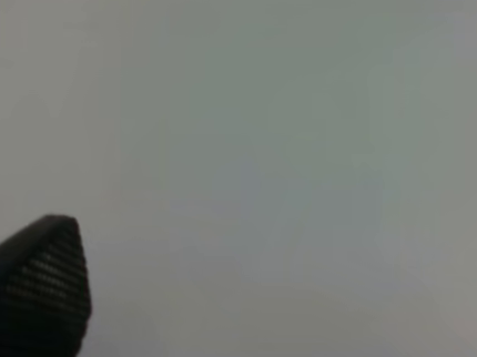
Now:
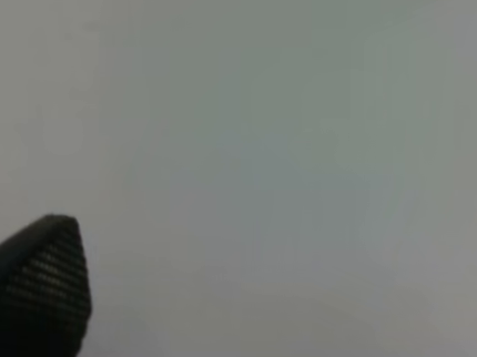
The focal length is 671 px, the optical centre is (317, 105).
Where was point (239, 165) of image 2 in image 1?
[239, 165]
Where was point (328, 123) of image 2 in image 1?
[329, 123]
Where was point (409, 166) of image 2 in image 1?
[410, 166]
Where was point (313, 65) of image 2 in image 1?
[313, 65]
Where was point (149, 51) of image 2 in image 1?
[149, 51]
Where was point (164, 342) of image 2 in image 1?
[165, 342]
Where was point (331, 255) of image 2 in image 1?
[331, 255]
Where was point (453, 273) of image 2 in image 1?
[453, 273]
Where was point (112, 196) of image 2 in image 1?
[113, 197]
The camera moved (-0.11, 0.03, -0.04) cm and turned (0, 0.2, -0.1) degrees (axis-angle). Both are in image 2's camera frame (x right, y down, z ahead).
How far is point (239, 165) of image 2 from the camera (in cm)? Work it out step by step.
Match in image 1: (239, 165)
Lens distortion: small
Without the rotation = (239, 165) rotated by (0, -0.2, 0.1) degrees = (237, 165)
Disparity in x = 237 - 239 = -2 px, too small to triangulate
Depth by eye ~ 36.6 cm
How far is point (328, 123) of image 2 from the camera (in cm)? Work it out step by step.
Match in image 1: (329, 123)
Lens distortion: small
Without the rotation = (329, 123) rotated by (0, -0.2, 0.1) degrees = (327, 123)
Disparity in x = 327 - 328 = -1 px, too small to triangulate
Depth by eye ~ 38.4 cm
